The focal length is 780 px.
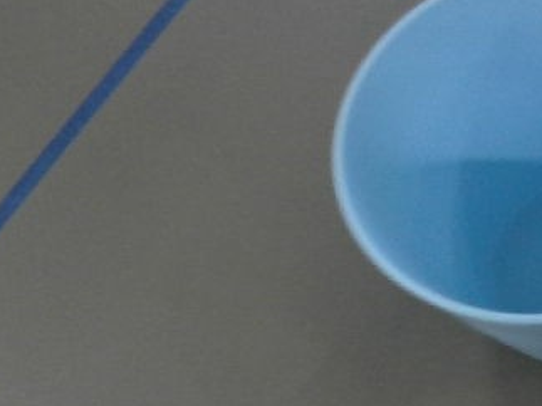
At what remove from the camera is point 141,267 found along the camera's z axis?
28.7cm

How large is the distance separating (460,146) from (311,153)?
8.7 centimetres

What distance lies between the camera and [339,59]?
28.2cm

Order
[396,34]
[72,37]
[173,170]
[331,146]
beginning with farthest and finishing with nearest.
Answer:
[72,37] → [173,170] → [331,146] → [396,34]

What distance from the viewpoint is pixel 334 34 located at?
287 millimetres

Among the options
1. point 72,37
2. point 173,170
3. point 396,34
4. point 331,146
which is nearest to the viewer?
point 396,34

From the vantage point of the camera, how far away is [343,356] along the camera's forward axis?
23.8 centimetres

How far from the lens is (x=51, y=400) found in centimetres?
28.2

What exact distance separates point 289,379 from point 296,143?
84 mm

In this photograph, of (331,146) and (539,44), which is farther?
(331,146)

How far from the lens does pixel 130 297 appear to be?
284mm

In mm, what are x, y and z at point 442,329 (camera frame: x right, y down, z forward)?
(51, 38, 227)

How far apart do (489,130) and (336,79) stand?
95 mm

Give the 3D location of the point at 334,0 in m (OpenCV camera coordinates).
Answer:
(0.024, -0.074, 0.293)

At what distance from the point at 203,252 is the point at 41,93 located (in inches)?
4.64

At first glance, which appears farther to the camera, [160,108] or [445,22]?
[160,108]

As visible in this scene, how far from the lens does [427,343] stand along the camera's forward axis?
22.7 centimetres

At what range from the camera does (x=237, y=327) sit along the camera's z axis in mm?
259

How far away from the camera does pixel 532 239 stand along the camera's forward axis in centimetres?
21.7

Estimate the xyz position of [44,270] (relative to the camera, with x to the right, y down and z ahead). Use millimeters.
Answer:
(-85, 26, 307)

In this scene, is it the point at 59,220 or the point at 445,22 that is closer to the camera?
the point at 445,22

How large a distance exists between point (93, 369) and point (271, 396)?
0.071 meters
